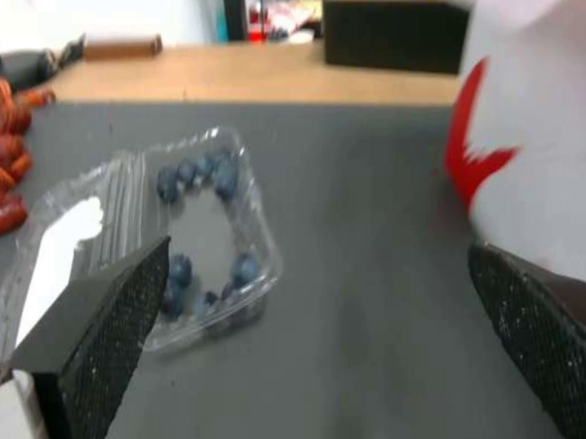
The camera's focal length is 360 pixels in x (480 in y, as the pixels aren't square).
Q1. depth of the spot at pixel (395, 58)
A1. The depth is 526 millimetres.

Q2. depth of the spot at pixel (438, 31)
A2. The depth is 488 millimetres.

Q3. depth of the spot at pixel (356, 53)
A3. The depth is 546 millimetres.

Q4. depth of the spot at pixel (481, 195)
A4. The depth is 262 millimetres.

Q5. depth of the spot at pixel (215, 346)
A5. The depth is 241 millimetres.

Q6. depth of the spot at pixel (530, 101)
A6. The depth is 191 millimetres.

